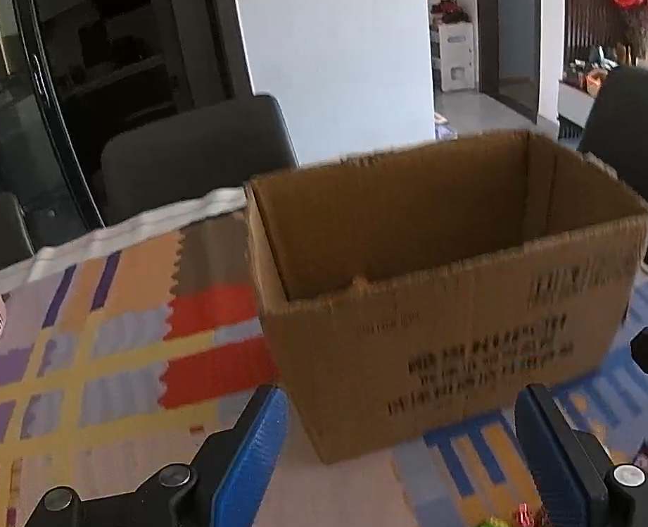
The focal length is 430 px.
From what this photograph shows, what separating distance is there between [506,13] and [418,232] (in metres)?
3.454

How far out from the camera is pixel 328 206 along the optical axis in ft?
1.073

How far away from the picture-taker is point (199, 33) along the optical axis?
1309 millimetres

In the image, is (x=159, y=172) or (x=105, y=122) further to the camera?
(x=105, y=122)

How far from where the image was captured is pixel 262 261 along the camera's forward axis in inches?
10.28

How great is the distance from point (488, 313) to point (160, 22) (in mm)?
1630

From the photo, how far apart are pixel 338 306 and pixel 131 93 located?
3.467 m

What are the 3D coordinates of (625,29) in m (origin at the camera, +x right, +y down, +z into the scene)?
(1.781, -1.507, 1.913)

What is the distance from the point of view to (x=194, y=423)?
33.5cm

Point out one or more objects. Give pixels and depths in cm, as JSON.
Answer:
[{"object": "box", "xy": [447, 294], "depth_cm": 20.1}, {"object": "desk", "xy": [74, 364], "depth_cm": 42.1}]

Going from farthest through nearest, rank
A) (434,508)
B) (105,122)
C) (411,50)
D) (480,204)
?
1. (105,122)
2. (411,50)
3. (480,204)
4. (434,508)

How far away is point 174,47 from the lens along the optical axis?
55.72 inches

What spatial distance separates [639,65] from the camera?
1.893 metres

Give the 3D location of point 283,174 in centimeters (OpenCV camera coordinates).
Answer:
(-3.1, -6.4, 30.9)

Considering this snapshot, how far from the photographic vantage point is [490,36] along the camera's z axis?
3.039 m

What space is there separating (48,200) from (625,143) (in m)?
1.936

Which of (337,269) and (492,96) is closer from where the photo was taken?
(337,269)

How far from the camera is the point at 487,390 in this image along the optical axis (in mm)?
263
